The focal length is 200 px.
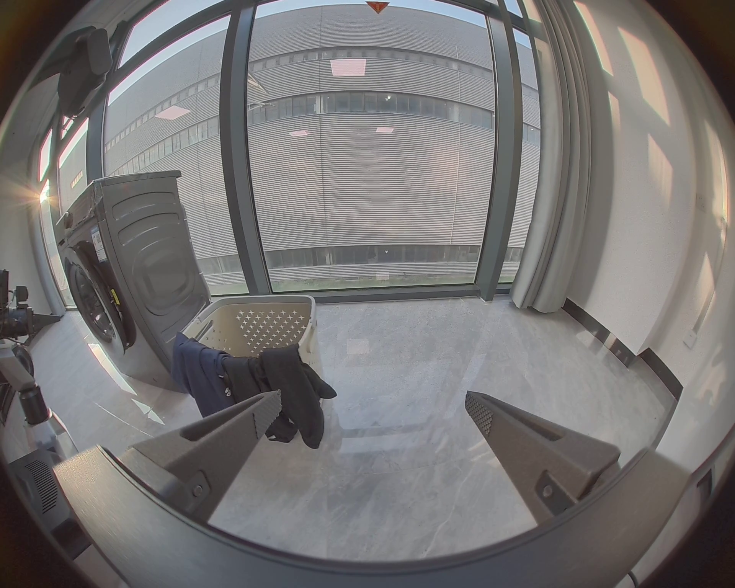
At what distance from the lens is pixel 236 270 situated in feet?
3.75

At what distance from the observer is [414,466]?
0.45 metres

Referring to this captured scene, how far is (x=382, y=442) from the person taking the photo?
20.27 inches

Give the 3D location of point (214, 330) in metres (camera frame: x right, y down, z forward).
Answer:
(-0.506, 0.122, 0.556)

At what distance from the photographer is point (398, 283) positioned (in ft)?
4.26

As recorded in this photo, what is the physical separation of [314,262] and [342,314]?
359 millimetres

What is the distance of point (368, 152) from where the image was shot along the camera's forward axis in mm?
912

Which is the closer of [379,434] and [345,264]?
[379,434]

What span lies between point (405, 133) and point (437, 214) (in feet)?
1.62

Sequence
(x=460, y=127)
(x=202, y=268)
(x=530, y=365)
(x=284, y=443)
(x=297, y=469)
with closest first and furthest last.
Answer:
(x=297, y=469)
(x=284, y=443)
(x=530, y=365)
(x=460, y=127)
(x=202, y=268)

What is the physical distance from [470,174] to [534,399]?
1187 mm

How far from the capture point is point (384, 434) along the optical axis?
0.54m

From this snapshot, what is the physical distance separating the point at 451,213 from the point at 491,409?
123.5cm

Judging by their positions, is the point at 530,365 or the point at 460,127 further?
the point at 460,127

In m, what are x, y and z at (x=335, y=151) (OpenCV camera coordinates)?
(-0.165, -0.743, 0.896)

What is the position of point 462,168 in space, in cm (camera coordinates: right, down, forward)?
(54.6, -72.5, 96.9)

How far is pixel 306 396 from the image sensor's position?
1.299 feet

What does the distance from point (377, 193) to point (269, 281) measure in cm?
85.8

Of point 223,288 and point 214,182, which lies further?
point 223,288

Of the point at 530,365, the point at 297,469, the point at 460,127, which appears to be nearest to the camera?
the point at 297,469

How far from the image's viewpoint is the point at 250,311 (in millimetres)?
614

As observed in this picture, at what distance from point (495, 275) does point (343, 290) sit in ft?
3.21

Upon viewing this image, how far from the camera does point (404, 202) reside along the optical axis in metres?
1.05
